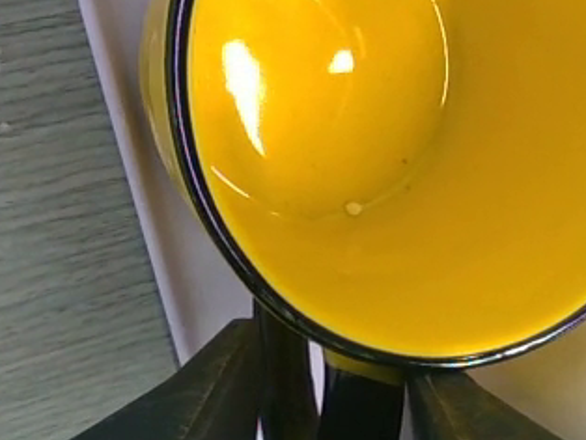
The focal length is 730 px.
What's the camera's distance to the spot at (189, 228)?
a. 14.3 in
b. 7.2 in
b
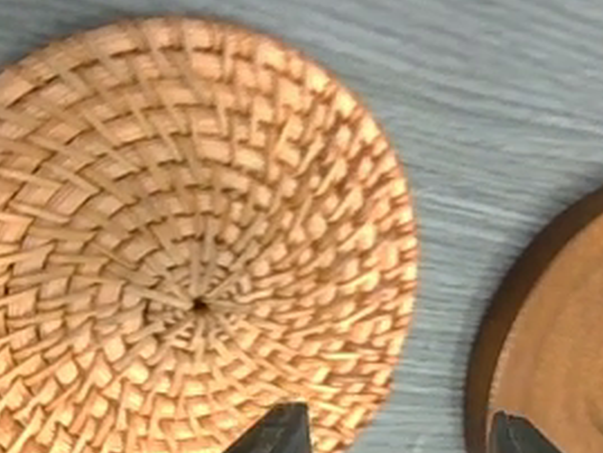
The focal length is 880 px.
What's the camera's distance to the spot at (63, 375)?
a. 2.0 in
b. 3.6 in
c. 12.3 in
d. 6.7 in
d
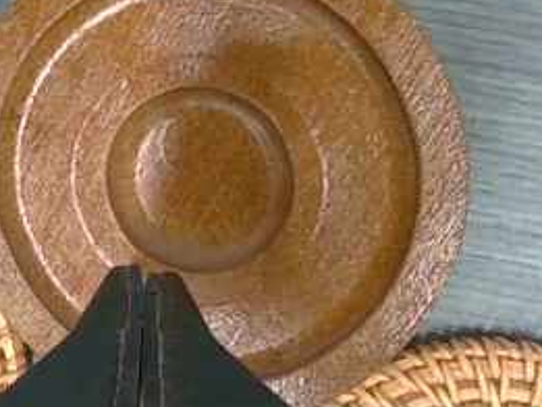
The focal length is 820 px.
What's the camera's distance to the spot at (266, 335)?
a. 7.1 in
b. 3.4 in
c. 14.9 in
a
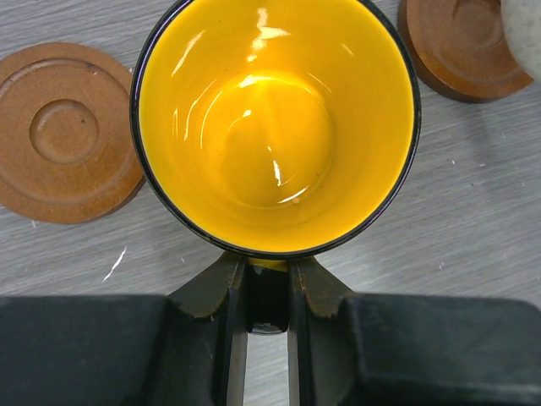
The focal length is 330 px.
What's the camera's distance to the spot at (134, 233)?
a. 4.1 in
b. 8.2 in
b
